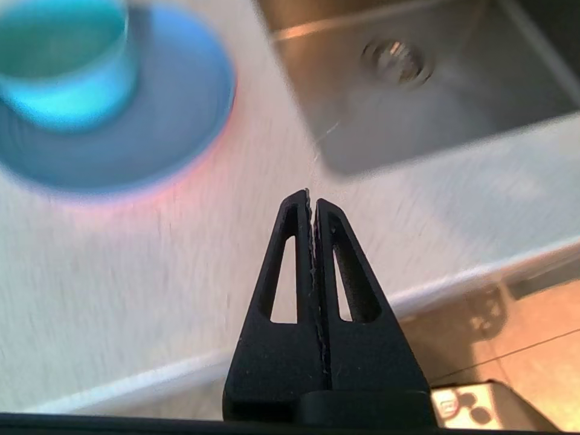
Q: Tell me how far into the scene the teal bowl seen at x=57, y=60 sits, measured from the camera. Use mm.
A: 335 mm or so.
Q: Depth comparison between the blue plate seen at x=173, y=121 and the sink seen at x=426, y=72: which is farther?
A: The sink is further away.
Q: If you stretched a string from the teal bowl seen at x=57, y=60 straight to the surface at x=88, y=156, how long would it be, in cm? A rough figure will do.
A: Roughly 10 cm in a straight line.
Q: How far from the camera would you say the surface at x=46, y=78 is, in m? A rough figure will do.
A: 0.33 m, roughly.
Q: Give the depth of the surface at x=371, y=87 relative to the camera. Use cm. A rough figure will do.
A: The camera is 65 cm from the surface at x=371, y=87.
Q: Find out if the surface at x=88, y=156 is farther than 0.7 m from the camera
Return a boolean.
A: false
